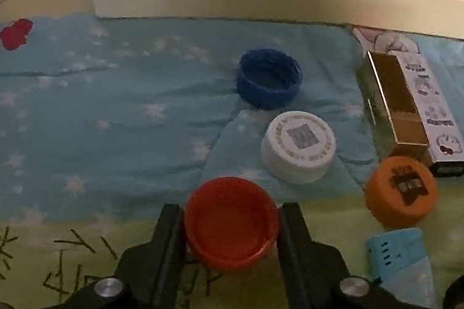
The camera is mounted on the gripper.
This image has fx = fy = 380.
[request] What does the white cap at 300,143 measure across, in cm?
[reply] Around 2.9 centimeters
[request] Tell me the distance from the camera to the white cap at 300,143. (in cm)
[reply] Around 14.8 centimeters
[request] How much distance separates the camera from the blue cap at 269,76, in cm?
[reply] Around 17.7 centimeters
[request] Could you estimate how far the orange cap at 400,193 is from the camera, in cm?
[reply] Around 13.7 centimeters
